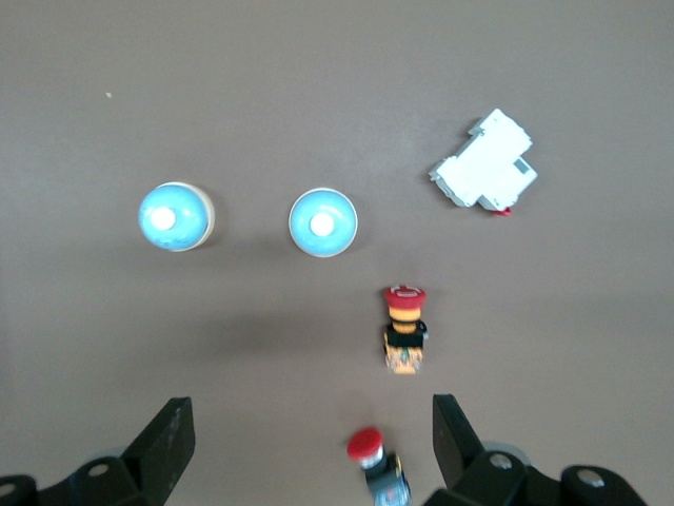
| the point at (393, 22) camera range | 361 mm |
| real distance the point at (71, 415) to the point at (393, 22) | 498 mm |
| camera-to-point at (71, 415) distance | 416 mm |
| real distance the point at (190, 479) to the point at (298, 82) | 414 mm |
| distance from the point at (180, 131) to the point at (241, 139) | 57 mm |
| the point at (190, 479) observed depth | 425 mm |
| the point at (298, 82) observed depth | 370 mm |
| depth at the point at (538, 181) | 380 mm |
